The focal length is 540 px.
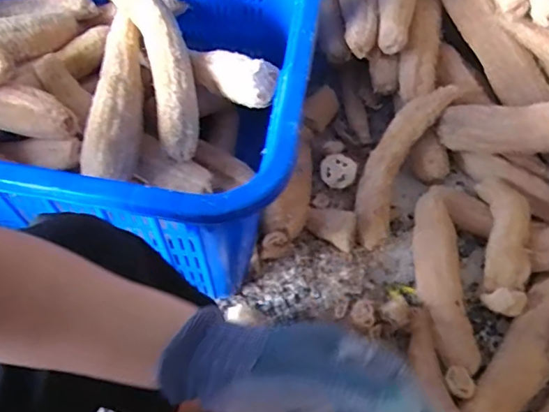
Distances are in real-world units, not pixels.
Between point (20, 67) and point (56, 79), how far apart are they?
98 millimetres

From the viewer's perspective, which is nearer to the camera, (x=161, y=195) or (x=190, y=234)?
(x=161, y=195)

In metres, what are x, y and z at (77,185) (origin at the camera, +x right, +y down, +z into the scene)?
(-0.200, -0.021, 0.537)

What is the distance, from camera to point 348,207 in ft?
3.201

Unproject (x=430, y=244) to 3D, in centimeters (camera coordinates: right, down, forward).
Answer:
(26.0, 6.4, 90.8)

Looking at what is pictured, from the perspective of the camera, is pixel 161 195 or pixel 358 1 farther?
pixel 358 1

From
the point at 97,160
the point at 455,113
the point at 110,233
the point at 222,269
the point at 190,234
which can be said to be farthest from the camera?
the point at 455,113

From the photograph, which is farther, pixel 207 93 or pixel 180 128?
pixel 207 93

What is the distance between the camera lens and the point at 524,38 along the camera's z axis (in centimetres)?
93.2

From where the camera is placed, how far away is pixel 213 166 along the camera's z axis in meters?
0.872

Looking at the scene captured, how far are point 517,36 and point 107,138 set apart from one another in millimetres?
715

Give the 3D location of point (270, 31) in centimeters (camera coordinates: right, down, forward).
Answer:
(-0.8, -33.2, 100.3)

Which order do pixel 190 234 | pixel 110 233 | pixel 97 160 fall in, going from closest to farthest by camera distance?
pixel 110 233
pixel 190 234
pixel 97 160

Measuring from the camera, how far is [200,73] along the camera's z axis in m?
0.842

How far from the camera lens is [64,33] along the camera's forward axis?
90.1 centimetres

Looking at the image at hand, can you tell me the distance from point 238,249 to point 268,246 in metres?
0.059

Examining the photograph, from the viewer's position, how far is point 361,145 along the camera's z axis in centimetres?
105.1

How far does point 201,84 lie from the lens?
0.849 m

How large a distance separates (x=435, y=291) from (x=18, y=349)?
0.677 meters

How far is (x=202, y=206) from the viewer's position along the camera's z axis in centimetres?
52.5

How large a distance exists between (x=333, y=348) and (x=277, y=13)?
0.771 metres

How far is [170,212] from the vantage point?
526mm

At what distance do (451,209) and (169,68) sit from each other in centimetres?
54.6
